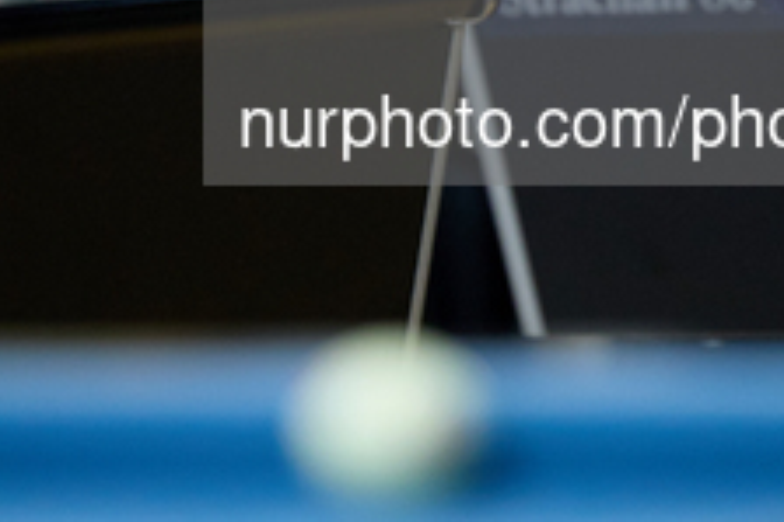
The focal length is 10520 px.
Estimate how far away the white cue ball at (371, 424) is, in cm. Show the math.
Edges: (282, 416), (485, 416)
Actual size ≈ 7.3 cm
Size in pixels = 485 - 282 = 203 px
Depth = focal length * actual size / size in pixels = 10520 * 7.3 / 203 = 378.3 cm
